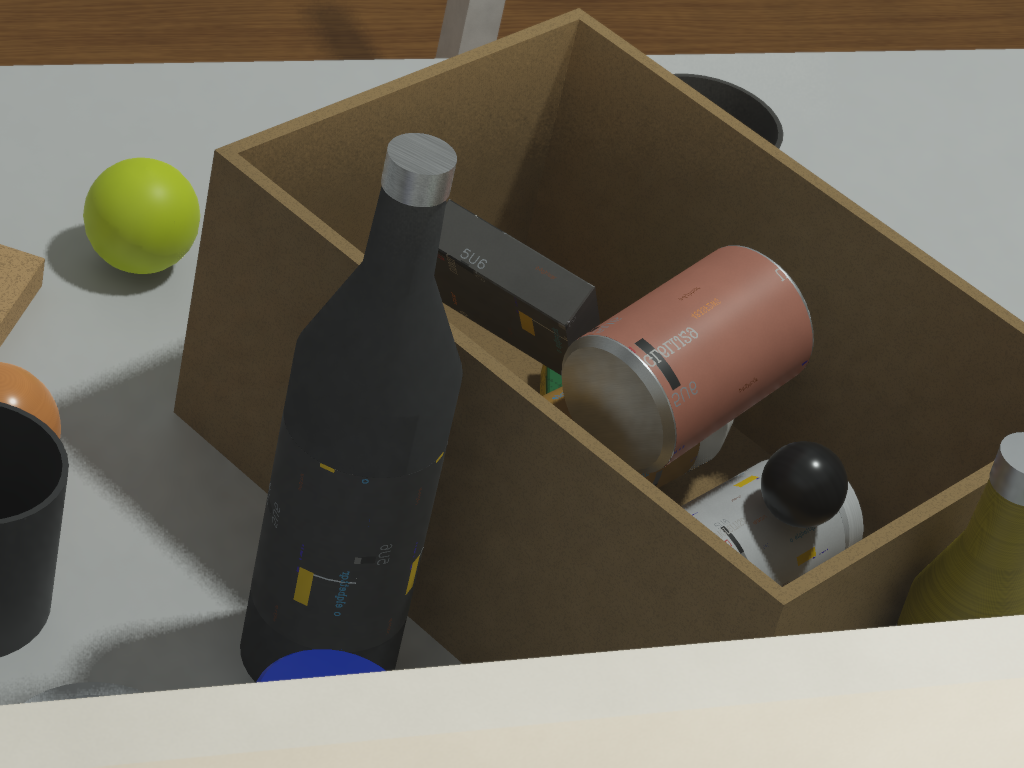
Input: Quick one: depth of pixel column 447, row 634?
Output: 4.9ft
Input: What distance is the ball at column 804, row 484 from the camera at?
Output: 4.9ft
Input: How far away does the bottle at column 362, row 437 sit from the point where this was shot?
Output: 4.4ft
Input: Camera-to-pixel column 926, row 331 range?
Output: 5.1ft
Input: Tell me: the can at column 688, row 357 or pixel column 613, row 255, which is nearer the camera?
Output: The can at column 688, row 357
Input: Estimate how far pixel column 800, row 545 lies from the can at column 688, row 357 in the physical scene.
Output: 0.4ft
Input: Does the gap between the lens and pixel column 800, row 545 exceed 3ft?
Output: Yes
